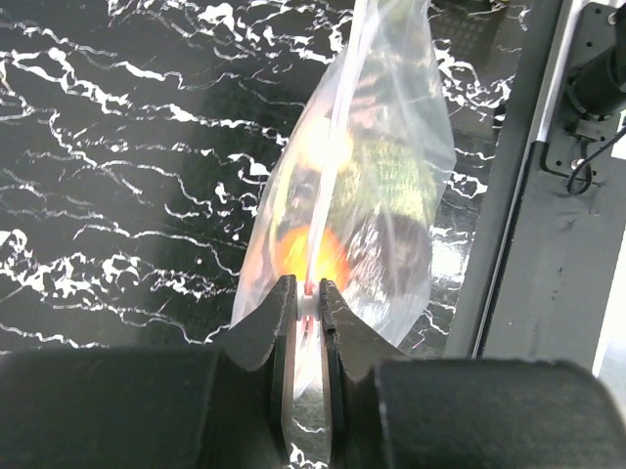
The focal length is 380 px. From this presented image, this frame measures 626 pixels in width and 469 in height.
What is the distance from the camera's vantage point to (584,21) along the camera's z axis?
0.425 m

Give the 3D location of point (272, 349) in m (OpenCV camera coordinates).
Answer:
(-0.009, 0.024, 0.082)

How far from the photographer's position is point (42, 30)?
44.0cm

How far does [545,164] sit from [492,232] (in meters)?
0.094

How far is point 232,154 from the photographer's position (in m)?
0.431

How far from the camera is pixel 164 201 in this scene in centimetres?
42.9

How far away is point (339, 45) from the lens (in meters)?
0.436

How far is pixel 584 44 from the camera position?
42.4cm

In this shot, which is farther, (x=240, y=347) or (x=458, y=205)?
(x=458, y=205)

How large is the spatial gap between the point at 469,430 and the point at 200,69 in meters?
0.479

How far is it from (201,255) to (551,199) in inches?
15.65

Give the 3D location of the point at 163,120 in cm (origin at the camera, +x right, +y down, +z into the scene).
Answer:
(-17.2, -13.4, 43.4)

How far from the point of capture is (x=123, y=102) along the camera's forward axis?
0.435 meters

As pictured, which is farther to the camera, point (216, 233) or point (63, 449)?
point (216, 233)

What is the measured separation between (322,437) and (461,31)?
485 mm

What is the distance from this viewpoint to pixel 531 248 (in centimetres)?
42.3

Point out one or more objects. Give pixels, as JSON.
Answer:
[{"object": "bag", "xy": [391, 117]}]

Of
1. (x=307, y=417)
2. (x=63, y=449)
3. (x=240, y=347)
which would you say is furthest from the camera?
(x=307, y=417)
